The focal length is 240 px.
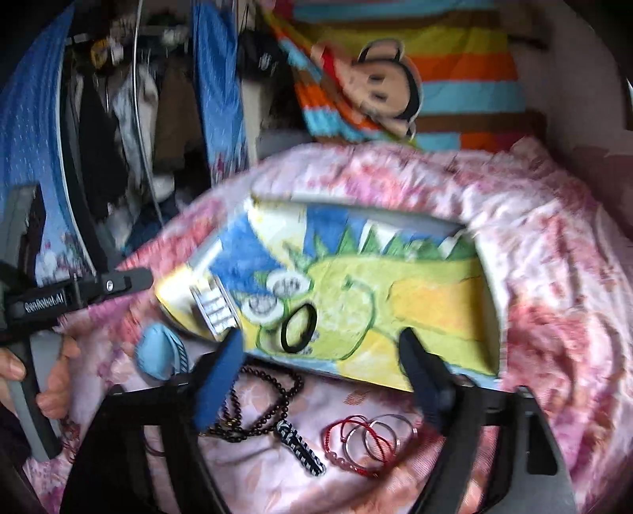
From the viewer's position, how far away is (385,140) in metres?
1.211

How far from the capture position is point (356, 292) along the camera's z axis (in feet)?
0.891

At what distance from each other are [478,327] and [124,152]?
4.244 ft

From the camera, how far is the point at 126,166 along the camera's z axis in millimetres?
724

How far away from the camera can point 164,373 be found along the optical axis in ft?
0.615

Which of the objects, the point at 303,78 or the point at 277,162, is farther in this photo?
the point at 303,78

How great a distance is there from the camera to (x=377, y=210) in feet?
1.144

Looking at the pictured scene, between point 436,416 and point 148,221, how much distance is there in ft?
4.258

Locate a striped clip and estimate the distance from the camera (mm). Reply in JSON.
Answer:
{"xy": [302, 449], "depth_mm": 154}

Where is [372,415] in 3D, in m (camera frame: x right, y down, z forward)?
(0.047, 0.129, 0.180)

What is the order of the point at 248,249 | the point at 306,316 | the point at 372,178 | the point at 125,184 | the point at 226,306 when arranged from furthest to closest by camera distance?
the point at 125,184 > the point at 372,178 > the point at 248,249 > the point at 306,316 > the point at 226,306

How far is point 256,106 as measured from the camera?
121.4 cm

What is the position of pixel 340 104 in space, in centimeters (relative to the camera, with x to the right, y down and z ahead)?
(13.0, -93.0, 116.2)

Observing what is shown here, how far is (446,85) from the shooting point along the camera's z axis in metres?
1.008

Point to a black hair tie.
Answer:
[299,329]

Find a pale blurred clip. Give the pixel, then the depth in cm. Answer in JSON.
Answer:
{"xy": [213, 308], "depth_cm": 20.3}

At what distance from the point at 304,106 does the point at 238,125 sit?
13.64 inches

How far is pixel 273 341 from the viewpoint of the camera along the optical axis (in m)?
0.228

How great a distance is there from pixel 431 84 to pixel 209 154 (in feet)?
4.330

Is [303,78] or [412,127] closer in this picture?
[303,78]
